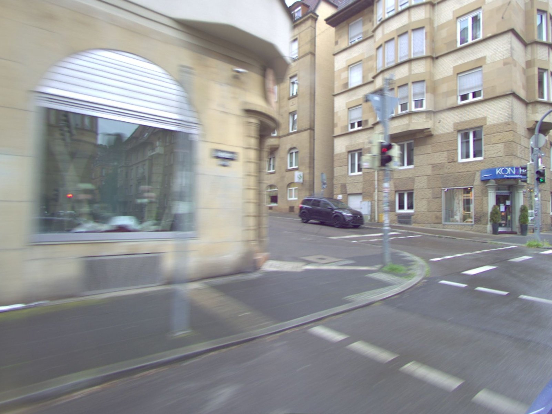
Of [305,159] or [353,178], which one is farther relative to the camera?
[305,159]

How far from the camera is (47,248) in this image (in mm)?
4966

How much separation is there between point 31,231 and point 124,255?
1.30 m

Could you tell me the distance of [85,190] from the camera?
5.32 m

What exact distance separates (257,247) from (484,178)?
15326 mm

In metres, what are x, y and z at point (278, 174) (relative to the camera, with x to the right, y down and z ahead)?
(0.27, -3.01, 32.83)

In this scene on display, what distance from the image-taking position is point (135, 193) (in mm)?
6211

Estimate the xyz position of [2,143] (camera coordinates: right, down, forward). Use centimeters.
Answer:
(-359, -81, 470)

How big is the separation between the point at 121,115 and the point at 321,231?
12.5m

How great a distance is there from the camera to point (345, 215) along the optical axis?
61.5 feet

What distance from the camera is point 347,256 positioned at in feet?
29.3

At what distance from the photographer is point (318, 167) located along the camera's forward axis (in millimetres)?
29945

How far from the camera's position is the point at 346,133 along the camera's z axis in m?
25.9

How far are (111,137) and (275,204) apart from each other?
90.4 feet

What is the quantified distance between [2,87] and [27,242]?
6.59 feet

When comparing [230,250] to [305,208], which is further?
[305,208]

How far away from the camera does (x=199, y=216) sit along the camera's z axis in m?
6.35

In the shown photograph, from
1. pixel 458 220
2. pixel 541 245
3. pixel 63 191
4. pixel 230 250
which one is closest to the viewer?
pixel 63 191

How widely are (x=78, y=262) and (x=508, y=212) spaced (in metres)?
21.6

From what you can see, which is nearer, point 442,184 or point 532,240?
point 532,240

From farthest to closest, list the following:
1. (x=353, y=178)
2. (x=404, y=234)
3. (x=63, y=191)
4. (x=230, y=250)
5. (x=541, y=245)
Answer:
(x=353, y=178) > (x=404, y=234) > (x=541, y=245) > (x=230, y=250) > (x=63, y=191)

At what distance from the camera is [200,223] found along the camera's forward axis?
6.36 m

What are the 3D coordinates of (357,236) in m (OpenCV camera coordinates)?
(3.69, 1.27, 15.33)
